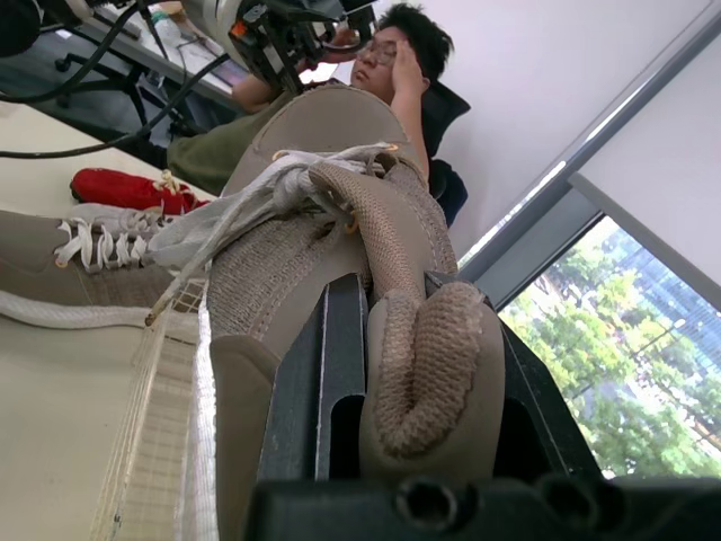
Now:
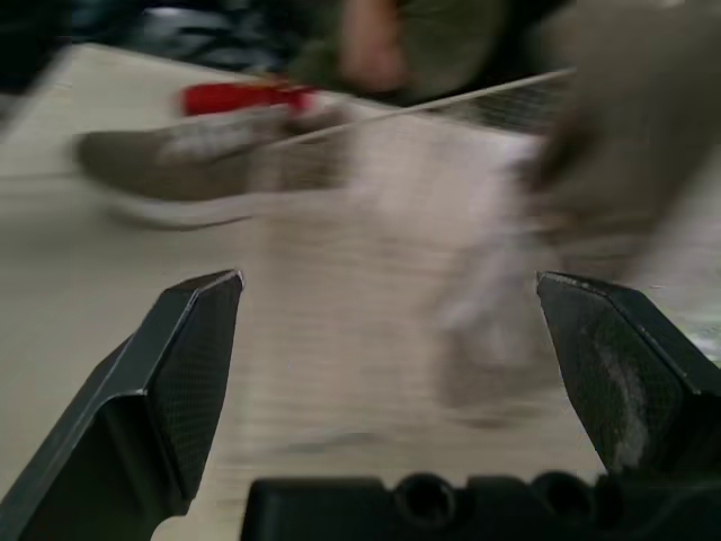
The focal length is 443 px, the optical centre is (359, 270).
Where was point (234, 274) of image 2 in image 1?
on the gripper
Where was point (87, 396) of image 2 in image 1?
on the gripper
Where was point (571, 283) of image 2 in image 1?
on the gripper
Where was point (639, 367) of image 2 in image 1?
on the gripper
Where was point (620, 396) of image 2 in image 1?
on the gripper
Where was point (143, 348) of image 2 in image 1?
on the gripper
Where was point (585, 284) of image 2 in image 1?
on the gripper
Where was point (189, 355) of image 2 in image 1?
on the gripper
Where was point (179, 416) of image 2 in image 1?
on the gripper
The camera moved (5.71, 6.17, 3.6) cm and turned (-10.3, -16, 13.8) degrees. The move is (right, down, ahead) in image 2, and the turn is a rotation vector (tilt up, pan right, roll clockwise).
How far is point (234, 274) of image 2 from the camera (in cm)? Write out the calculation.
Same point in image 1: it moves with the camera, so can't triangulate
Estimated depth ~ 9.7 cm
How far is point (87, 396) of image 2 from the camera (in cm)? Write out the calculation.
Same point in image 1: it moves with the camera, so can't triangulate
Estimated depth ~ 5.8 cm
